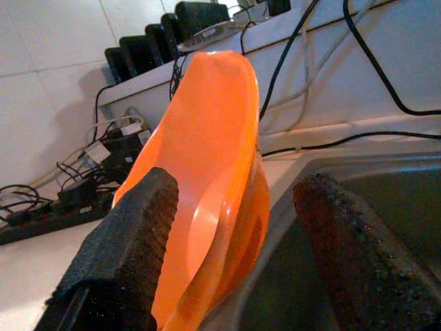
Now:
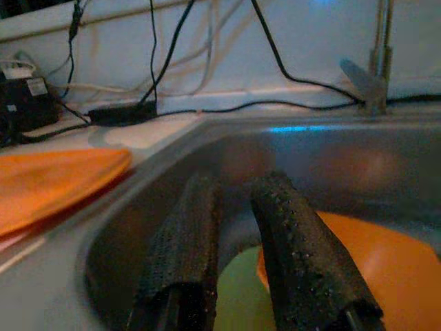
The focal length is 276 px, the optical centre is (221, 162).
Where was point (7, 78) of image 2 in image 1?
[124, 134]
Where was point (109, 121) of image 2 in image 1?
hidden
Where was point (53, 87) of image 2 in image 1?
hidden
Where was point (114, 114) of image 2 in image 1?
hidden
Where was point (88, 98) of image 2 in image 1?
hidden
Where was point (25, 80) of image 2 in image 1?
[137, 133]
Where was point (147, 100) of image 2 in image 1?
hidden
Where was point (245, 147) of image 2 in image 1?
[360, 191]
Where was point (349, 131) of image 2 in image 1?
out of view
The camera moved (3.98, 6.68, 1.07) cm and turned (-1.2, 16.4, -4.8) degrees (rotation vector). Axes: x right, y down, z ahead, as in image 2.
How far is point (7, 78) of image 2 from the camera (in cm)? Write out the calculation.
Match in image 1: (124, 134)
Lens distortion: small
Corrected for the turn = (124, 134) rotated by (1.2, -16.4, 4.8) degrees = (25, 110)
Parallax in y = 110 - 78 = 32 px
Pixels from centre = 110 - 162 = -52 px
Depth = (focal length * move down - pixels from centre * move ahead) / parallax = (276 * 6.68 - (-52) * 1.07) / 32 = (1843.68 - (-55.64)) / 32 = 1899.32 / 32 = 59.4 cm
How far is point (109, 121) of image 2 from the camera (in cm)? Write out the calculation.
Match in image 1: hidden, so can't triangulate
Depth ~ 57.4 cm
